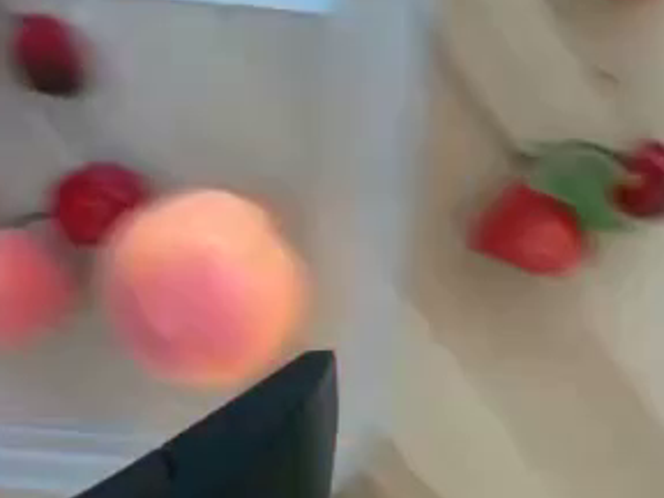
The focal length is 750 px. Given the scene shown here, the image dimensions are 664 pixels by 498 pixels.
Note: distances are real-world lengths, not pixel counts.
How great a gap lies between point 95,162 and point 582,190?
0.146m

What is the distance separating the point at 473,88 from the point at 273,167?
0.067 m

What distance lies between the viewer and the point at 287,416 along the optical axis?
0.276 ft

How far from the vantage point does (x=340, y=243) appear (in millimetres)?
239

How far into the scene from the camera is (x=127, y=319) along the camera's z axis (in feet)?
0.664

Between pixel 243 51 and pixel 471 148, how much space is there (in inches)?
2.98

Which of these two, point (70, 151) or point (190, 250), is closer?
point (190, 250)

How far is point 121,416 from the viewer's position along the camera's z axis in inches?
9.74

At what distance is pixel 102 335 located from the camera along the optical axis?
0.246 m

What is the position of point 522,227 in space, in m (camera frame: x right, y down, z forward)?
(0.055, -0.006, 0.211)

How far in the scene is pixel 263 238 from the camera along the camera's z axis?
0.204 meters

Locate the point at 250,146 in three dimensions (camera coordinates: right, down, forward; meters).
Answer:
(-0.024, -0.031, 0.238)

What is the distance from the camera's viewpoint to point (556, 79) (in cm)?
23.0

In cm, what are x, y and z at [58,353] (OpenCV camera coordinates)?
(-8.2, 3.2, 24.7)

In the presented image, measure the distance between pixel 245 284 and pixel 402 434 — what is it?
0.080 metres

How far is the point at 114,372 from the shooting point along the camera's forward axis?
24.6 centimetres

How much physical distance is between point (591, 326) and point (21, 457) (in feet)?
0.604

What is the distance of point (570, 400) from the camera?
0.238m

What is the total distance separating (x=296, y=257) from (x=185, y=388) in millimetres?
54
